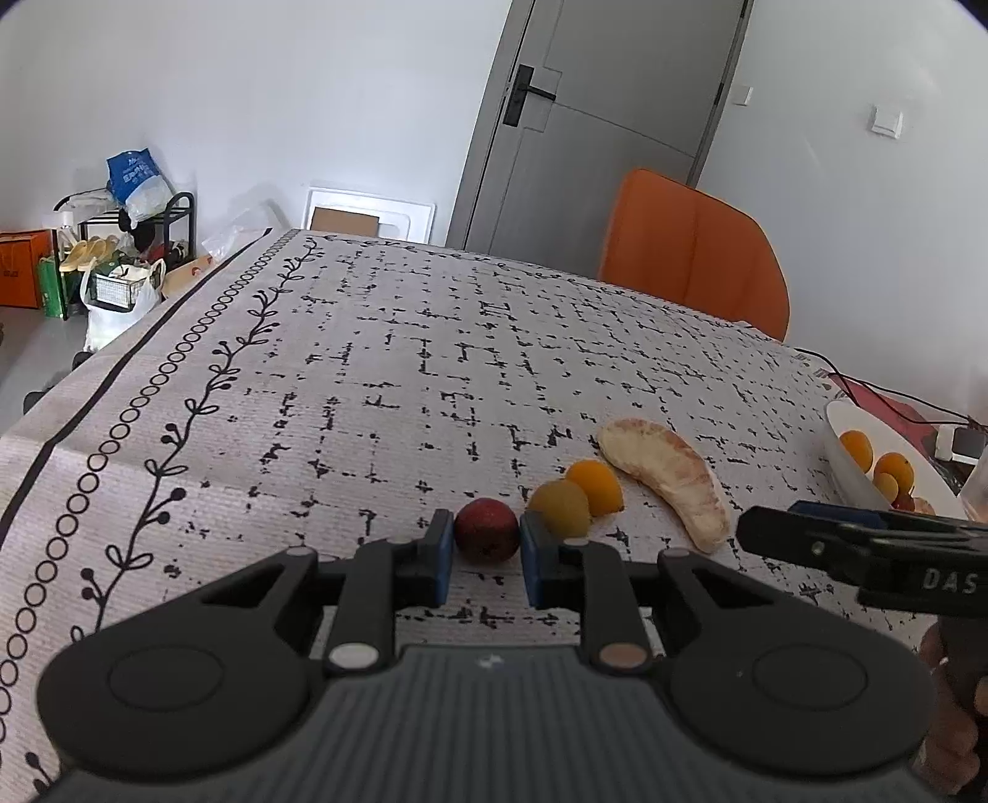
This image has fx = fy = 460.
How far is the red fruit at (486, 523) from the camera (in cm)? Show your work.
True size ~ 2.3 cm
Endpoints: (486, 498), (486, 565)
Size in the image = 565 - 498 = 67 px
Distance = focal length * true size / size in the image = 460 * 2.3 / 67 = 15.8 cm
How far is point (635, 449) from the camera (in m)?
0.233
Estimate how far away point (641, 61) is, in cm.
125.3
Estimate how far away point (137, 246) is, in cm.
125.5
